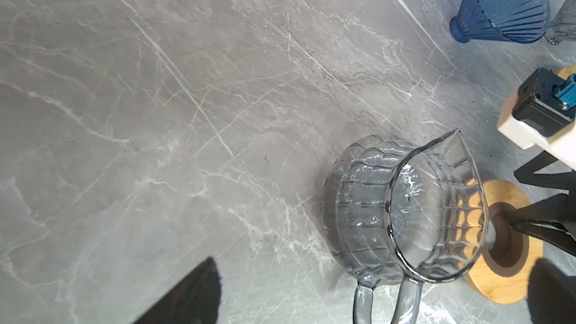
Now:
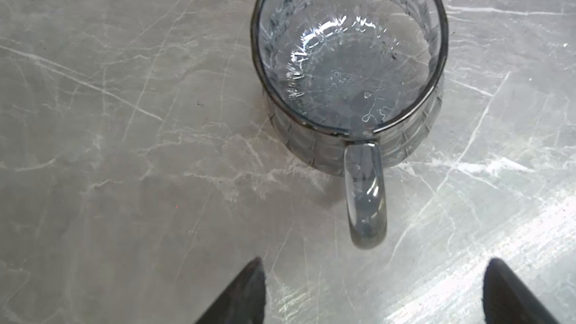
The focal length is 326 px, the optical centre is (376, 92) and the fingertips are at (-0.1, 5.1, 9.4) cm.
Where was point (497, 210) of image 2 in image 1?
out of view
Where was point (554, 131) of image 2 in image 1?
[481, 306]
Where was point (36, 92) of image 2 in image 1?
[143, 76]
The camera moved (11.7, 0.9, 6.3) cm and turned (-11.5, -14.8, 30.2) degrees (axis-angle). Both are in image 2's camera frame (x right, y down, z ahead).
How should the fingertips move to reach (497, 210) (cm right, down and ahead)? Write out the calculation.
Match in image 1: out of view, so can't triangulate
Depth ≈ 21.0 cm
Right of the camera ≈ 7.8 cm
Down from the camera ≈ 7.2 cm
Offset = (right, down, depth) - fingertips = (7.8, 7.2, 21.0) - (-0.1, 5.1, 9.4) = (7.9, 2.1, 11.6) cm
Between the fingers? no
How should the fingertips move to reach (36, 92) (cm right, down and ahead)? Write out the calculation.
Match in image 1: (143, 76)
Lens distortion: small
With the camera's turn undone = (143, 76) rotated by (11.5, 14.8, -30.2) degrees = (254, 103)
Disparity in x = 254 - 36 = 218 px
Pixels from centre = 254 - 376 = -122 px
Depth = (focal length · move right - pixels from centre · move ahead) / disparity = (326 · 11.7 - (-122) · 6.3) / 218 = (3814.2 - (-768.6)) / 218 = 4582.8 / 218 = 21.0 cm
Right of the camera = (x - centre x) · depth / focal length = (36 - 376) · 21.0 / 326 = -21.9 cm
Down from the camera = (y - centre y) · depth / focal length = (92 - 92) · 21.0 / 326 = 0.0 cm
Offset = (right, down, depth) - fingertips = (-21.9, 0.0, 21.0) - (-0.1, 5.1, 9.4) = (-21.8, -5.1, 11.6) cm
Between the fingers? no
